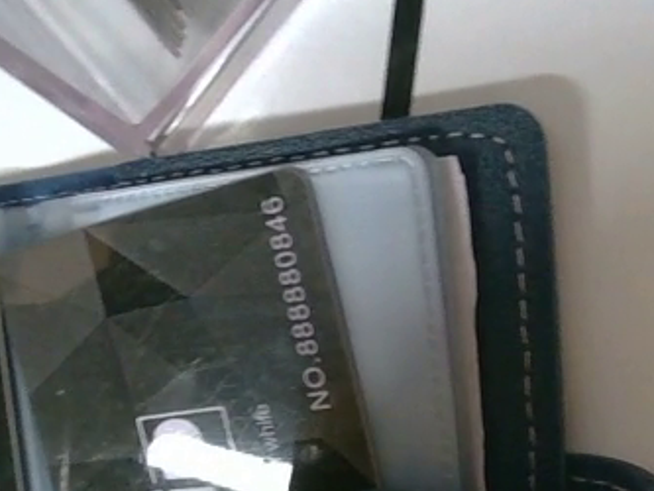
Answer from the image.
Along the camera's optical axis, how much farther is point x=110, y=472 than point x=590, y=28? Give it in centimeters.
About 2.1 cm.
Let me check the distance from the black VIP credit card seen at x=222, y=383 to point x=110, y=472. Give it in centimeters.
About 2.5 cm.
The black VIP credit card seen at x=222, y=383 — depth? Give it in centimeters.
About 10.1 cm.
